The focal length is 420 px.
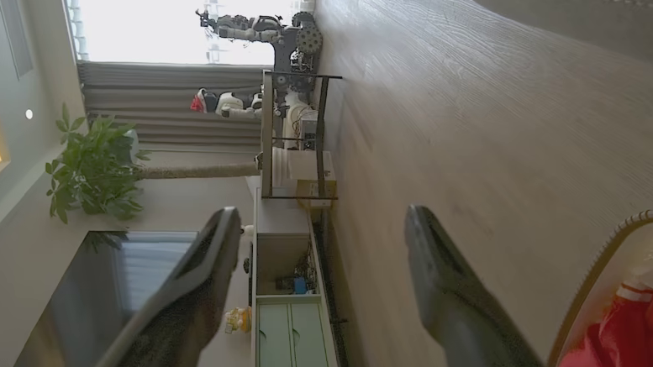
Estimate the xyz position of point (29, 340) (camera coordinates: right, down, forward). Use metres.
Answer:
(-1.627, 0.862, 2.295)

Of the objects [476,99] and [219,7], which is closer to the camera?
[476,99]

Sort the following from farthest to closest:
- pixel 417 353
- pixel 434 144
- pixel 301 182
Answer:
pixel 301 182 > pixel 417 353 > pixel 434 144

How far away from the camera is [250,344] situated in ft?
7.316

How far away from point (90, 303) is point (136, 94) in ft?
7.181

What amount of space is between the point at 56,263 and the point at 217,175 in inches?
49.48

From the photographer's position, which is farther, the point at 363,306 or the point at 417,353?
the point at 363,306

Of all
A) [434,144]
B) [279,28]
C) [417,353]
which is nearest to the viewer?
[434,144]

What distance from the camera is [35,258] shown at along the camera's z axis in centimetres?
295.1

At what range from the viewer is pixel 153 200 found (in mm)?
3368

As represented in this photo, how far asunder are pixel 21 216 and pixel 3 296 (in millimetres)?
856

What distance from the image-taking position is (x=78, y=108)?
4.049 metres

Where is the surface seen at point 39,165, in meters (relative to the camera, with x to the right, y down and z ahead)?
(-2.666, -0.169, 3.789)

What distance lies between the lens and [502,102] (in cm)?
84.1

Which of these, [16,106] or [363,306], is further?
[16,106]

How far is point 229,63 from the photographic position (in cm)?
393.1

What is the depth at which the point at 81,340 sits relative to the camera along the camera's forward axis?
2315 mm

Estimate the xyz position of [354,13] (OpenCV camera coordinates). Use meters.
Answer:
(0.144, -0.884, 2.121)

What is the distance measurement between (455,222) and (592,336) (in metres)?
0.631

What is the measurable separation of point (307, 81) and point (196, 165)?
1.205 m

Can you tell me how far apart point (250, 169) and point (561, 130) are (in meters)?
2.722

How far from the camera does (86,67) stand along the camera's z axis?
386.0 cm

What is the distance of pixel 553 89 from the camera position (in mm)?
688
